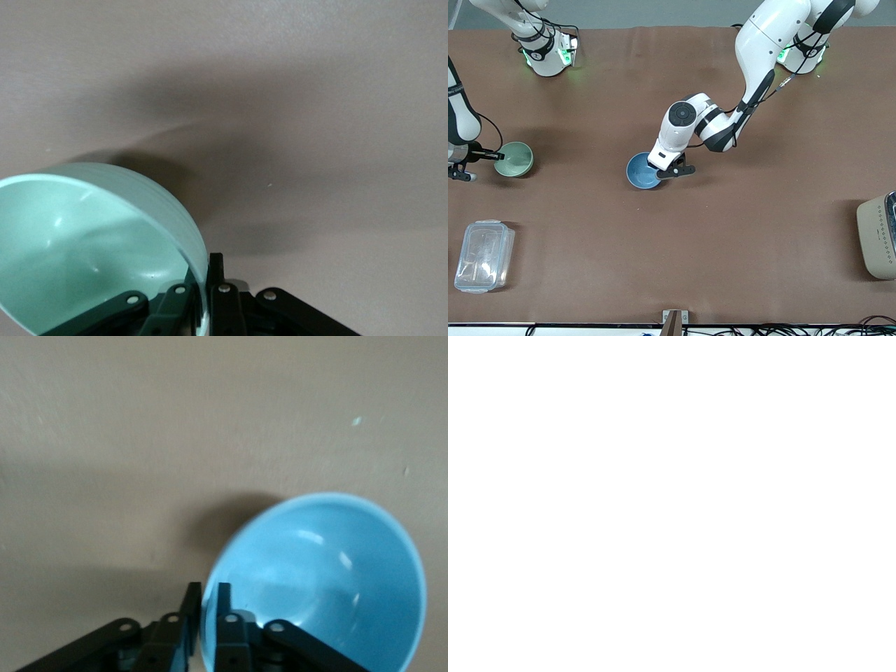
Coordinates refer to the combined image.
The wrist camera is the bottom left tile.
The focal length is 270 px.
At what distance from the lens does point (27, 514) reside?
0.521 feet

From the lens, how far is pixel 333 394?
191 mm

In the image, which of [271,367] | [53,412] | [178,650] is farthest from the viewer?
[271,367]

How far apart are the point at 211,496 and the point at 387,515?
0.111 m

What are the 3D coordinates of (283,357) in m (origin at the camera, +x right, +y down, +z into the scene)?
(0.038, -0.101, 0.181)

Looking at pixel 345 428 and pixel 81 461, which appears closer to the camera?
pixel 81 461

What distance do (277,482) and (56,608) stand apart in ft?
0.544

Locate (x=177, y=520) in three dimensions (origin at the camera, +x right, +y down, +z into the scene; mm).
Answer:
(-32, 9, 177)

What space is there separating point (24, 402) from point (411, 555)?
252 millimetres

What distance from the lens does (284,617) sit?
0.186 metres

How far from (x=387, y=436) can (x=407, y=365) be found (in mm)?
54

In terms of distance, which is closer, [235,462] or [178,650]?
[178,650]

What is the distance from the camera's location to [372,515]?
16.6 centimetres

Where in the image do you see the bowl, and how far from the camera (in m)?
(329, 577), 0.191 m

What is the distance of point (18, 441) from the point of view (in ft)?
0.515

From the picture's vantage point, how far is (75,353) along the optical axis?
0.157 m

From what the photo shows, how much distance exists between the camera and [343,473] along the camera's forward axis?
200 mm

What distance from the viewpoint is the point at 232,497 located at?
0.609 ft
